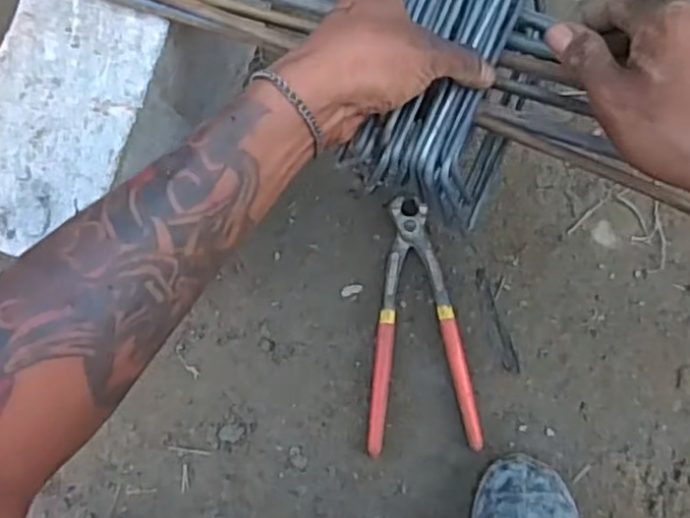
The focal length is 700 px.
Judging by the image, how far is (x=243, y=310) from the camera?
0.64 m

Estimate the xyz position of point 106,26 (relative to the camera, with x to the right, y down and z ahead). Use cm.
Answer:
(-15.4, -15.0, 46.0)

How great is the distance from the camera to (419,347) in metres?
0.61

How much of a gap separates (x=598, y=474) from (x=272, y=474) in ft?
0.92

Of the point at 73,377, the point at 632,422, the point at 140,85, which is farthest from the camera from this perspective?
the point at 632,422

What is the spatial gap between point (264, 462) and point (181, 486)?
75 millimetres

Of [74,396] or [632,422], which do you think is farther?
[632,422]

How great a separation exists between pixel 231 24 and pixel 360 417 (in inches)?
13.51

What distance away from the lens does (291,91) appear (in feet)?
1.04

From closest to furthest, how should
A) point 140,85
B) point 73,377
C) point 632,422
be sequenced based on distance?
1. point 73,377
2. point 140,85
3. point 632,422

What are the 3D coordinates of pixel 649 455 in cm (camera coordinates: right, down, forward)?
(25.8, 16.6, 58.5)

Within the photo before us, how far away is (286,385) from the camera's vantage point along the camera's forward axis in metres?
0.62

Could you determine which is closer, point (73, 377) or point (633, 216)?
point (73, 377)

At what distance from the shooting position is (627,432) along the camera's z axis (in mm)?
589

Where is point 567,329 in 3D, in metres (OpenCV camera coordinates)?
(0.193, 0.061, 0.603)

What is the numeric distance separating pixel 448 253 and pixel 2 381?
424mm

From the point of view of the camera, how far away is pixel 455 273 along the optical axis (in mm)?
618

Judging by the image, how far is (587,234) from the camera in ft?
1.99

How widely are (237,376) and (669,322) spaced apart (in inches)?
14.91

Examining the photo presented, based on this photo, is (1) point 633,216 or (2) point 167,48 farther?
(1) point 633,216

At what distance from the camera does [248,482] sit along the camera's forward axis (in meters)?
0.62

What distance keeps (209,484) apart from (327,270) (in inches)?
8.43

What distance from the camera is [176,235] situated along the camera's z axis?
0.977ft
